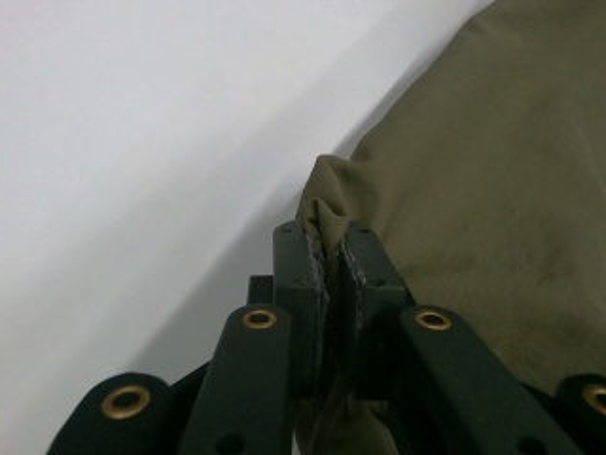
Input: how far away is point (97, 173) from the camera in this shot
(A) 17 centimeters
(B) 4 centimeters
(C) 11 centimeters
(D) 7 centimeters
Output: A
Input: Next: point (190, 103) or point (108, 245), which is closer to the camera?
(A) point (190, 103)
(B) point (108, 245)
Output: B
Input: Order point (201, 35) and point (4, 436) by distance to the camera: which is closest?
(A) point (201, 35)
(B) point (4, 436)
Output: B
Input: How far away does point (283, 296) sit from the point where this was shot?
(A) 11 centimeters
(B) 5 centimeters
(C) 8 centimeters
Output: C
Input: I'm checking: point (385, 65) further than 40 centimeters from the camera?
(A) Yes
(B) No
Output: B
